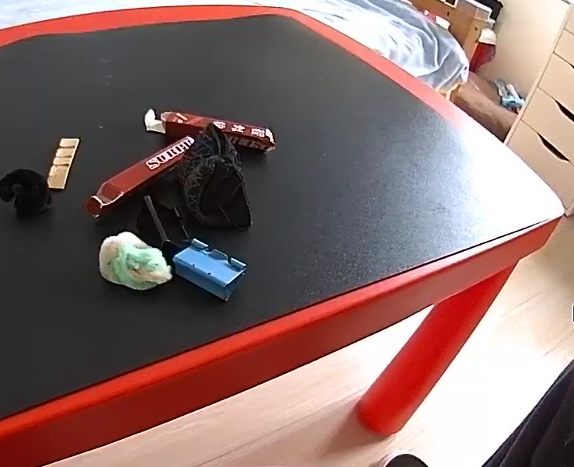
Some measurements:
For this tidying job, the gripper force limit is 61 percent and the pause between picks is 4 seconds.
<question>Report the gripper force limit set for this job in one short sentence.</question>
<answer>The gripper force limit is 61 percent.</answer>
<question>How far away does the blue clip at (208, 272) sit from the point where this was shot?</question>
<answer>about 230 mm</answer>
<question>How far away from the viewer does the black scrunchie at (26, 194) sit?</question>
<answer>about 248 mm</answer>
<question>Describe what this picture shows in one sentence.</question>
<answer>A few small items, including wrappers, a clip and some soft wads, lie on a table in a room with a bed and drawers behind it.</answer>
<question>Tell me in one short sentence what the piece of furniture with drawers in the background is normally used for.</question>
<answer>It is normally used for storing things such as clothes.</answer>
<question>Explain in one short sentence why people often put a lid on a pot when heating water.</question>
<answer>A lid traps the heat so the water boils sooner.</answer>
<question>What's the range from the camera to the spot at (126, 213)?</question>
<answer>about 272 mm</answer>
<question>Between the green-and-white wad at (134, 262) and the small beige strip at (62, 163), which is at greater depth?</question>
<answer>the small beige strip</answer>
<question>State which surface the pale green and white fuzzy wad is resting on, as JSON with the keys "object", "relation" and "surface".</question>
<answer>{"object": "pale green and white fuzzy wad", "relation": "on", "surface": "table"}</answer>
